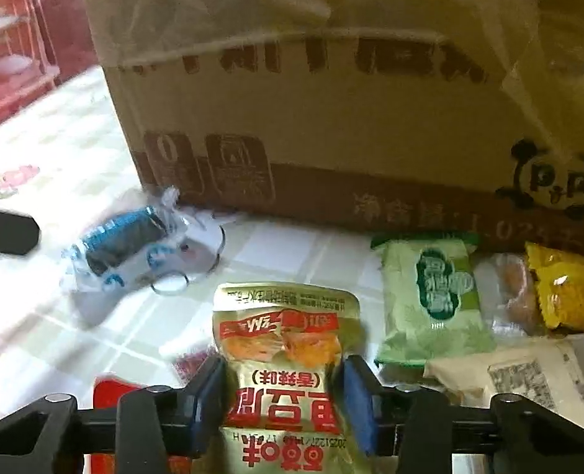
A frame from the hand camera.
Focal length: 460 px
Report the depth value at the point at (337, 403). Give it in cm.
12.0
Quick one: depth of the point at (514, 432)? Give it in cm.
7.1
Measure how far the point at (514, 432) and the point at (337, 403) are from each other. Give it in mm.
57
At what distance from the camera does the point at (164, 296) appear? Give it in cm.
22.4
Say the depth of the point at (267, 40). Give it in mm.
189
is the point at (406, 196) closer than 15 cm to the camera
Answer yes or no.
No.
